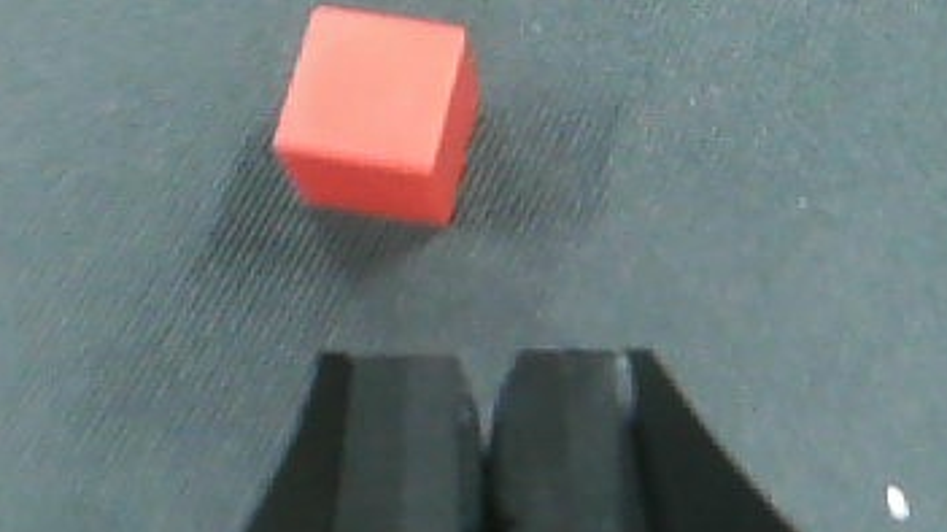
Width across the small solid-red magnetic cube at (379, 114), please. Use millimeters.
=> Something like 43 millimeters.
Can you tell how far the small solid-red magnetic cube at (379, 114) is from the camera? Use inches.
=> 11.2 inches or so.
